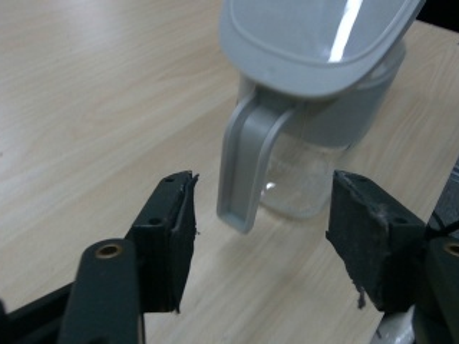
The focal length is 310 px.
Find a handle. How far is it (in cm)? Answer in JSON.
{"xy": [264, 111], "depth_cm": 13.9}
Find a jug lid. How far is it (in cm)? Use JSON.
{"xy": [304, 46], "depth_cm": 12.7}
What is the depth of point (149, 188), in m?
0.221
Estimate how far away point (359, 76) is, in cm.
12.0
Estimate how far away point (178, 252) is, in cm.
8.4
